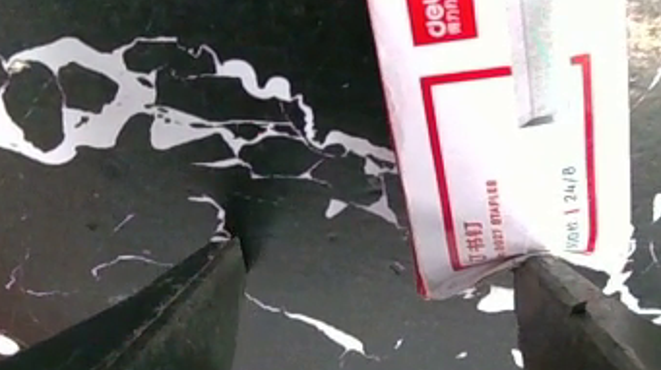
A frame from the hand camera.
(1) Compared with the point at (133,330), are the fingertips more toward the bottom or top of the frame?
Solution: Top.
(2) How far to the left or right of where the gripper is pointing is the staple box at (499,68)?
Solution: 0.8 inches to the right.
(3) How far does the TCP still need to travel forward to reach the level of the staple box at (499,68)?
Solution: ~0.3 inches.
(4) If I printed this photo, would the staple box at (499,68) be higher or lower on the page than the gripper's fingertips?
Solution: Higher.
